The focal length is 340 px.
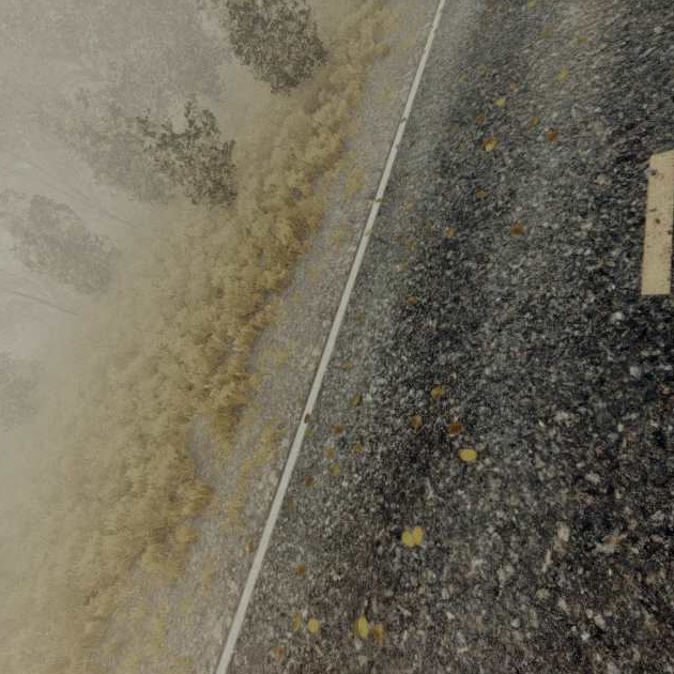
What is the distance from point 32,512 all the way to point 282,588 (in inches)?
445

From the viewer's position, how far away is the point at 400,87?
7381mm

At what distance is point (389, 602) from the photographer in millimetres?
3118

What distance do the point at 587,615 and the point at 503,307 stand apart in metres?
2.54

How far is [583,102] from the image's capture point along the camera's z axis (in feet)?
13.1

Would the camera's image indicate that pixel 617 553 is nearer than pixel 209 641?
Yes

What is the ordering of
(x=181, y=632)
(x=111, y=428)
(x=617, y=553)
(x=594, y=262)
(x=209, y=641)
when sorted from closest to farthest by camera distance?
(x=617, y=553)
(x=594, y=262)
(x=209, y=641)
(x=181, y=632)
(x=111, y=428)

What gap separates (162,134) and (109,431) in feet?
27.5

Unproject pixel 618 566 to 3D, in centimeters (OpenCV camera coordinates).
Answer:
(190, 155, 229)

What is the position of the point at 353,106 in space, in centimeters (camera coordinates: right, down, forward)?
(41, -566, 845)

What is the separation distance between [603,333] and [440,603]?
8.78 feet

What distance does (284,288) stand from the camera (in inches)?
278

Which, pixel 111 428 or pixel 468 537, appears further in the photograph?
pixel 111 428

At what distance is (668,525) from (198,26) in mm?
22686

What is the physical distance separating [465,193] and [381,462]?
144 inches

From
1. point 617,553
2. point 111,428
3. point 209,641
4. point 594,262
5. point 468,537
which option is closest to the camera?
point 617,553

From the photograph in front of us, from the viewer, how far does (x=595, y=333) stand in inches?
116

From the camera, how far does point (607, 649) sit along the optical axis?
2169mm

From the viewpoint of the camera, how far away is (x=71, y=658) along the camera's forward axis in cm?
587

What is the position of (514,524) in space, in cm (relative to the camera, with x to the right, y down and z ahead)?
(144, 152, 275)

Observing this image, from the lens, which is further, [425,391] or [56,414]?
[56,414]

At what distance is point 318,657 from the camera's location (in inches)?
132

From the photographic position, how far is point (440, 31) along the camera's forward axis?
6.98m
